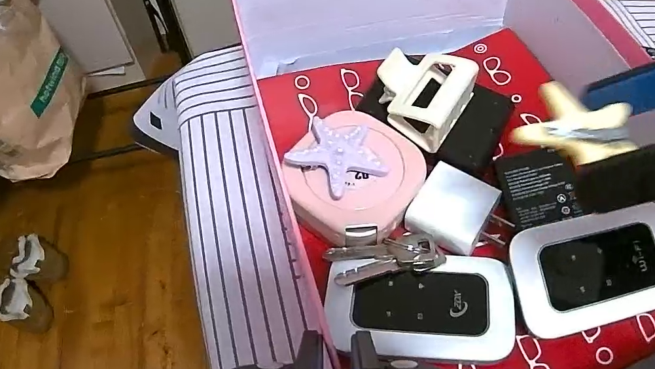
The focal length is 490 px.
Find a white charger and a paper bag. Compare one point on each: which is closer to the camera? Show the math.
White charger: pixel (450, 208), depth ≈ 25.7 cm
Paper bag: pixel (12, 106), depth ≈ 79.9 cm
Compare the depths: 25.7 < 79.9
Closer: white charger
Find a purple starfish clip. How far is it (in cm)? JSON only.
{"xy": [339, 155], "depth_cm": 25.4}
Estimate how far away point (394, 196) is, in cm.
25.8
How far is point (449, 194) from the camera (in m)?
0.261
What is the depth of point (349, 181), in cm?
26.1
